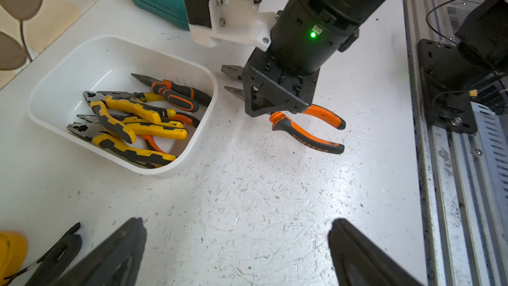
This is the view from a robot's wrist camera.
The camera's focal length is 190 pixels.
Operator: Suppose the dark tool handle at (284,124) and the yellow-and-black-handled steel pliers at (91,131) trade spots. Would the dark tool handle at (284,124) then be the one farther right in the image?
Robot: no
Operator: Would the left-right distance between the dark tool handle at (284,124) and the yellow-and-black-handled steel pliers at (91,131) start shrinking if the dark tool handle at (284,124) rolled toward the left of the picture?
Robot: yes
